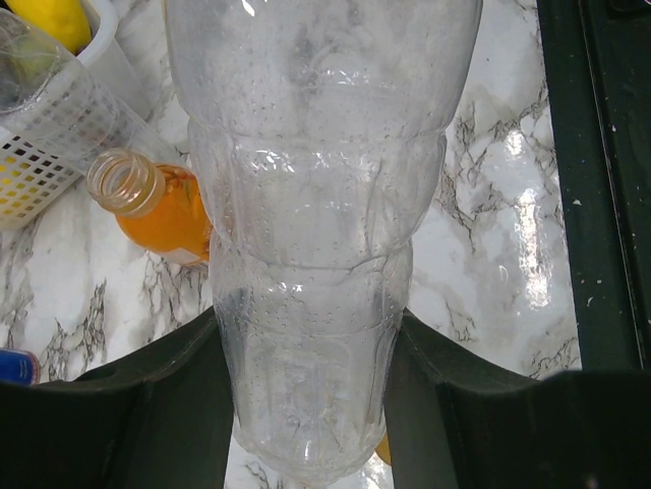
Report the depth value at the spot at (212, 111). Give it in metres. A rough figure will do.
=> 0.07 metres
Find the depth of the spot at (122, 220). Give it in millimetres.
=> 256 millimetres
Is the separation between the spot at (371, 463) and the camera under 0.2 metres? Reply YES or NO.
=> NO
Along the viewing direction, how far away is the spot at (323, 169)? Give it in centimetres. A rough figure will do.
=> 7 centimetres
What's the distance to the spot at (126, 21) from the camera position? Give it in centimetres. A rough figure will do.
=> 47 centimetres
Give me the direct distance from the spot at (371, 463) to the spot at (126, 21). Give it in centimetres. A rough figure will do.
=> 53 centimetres
